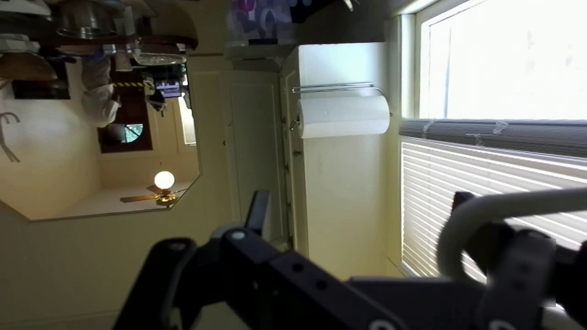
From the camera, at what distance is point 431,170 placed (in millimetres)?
999

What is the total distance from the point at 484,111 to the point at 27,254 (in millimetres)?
2581

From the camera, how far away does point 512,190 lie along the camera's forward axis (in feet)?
2.296

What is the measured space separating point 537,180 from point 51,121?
14.113 feet

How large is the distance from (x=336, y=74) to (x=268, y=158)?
38.97 inches

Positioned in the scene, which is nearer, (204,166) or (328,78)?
(328,78)

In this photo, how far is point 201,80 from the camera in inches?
79.50

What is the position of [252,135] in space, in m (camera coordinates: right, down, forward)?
(-0.256, -0.183, 1.996)

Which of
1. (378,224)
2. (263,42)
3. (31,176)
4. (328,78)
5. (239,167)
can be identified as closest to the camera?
(328,78)

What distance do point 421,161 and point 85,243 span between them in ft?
6.865

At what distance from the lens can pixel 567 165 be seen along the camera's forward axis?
566 mm

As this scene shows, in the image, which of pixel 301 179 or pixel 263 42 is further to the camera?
pixel 263 42

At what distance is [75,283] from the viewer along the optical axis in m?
2.163

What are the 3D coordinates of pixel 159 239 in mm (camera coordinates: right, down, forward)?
(-885, 478, 2180)

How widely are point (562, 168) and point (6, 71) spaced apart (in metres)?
2.453

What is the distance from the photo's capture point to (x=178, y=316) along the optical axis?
83 mm

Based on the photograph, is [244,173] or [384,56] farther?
[244,173]

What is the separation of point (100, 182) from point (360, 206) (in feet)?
14.446

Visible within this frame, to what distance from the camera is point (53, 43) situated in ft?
5.700

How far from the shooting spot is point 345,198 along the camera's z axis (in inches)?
50.68

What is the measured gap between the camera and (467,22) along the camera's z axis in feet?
2.880

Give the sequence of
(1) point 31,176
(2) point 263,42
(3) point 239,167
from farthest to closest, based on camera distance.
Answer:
1. (1) point 31,176
2. (3) point 239,167
3. (2) point 263,42

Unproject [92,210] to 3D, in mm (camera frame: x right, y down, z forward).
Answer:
(-2269, 490, 3752)
